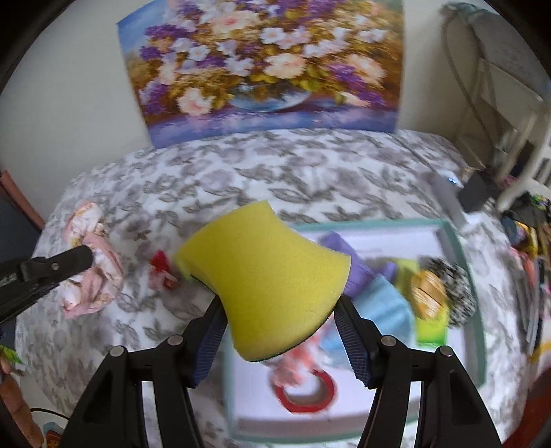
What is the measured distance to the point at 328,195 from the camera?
30.5 cm

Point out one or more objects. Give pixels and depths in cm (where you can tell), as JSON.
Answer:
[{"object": "bed", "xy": [310, 172], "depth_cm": 33.2}, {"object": "red ring", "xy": [307, 393]}, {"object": "green-rimmed tray", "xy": [463, 262]}, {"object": "yellow sponge", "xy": [267, 276], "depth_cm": 10.5}]

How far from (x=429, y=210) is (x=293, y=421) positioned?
349mm

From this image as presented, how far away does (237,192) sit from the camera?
32.7 cm

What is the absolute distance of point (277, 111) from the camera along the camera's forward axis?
383mm

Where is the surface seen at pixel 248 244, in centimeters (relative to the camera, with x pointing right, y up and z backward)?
(-1.8, -0.1, -12.0)

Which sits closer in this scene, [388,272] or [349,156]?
[388,272]

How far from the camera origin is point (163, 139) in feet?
1.413

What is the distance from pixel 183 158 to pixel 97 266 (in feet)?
1.201

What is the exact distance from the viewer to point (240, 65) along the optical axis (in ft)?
0.995

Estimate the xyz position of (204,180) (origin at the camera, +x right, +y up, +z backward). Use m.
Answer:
(-0.127, 0.107, -0.333)

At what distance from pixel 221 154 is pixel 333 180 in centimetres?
22.6

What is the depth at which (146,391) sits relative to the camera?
0.180m

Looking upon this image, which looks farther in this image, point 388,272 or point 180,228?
point 180,228

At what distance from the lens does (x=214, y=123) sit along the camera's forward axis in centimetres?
40.7

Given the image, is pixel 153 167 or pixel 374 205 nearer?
pixel 374 205

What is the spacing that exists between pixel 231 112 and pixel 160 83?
0.621 feet

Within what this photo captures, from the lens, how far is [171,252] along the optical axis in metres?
0.282
